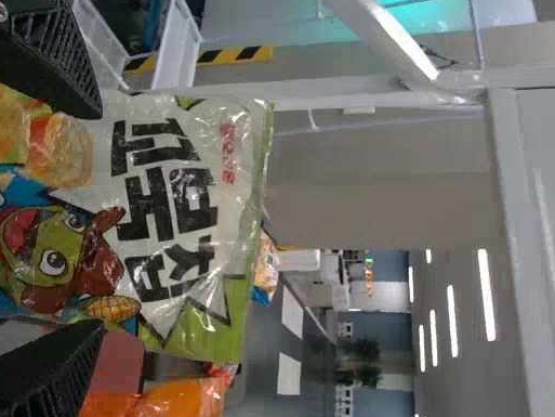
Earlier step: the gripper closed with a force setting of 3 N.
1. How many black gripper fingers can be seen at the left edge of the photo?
two fingers
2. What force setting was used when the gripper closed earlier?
The gripper closed with a force setting of 3 N.
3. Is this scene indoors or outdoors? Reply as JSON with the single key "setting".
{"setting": "indoors"}
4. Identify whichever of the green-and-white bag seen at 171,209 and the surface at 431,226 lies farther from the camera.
surface at 431,226
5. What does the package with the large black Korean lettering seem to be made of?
shiny plastic film
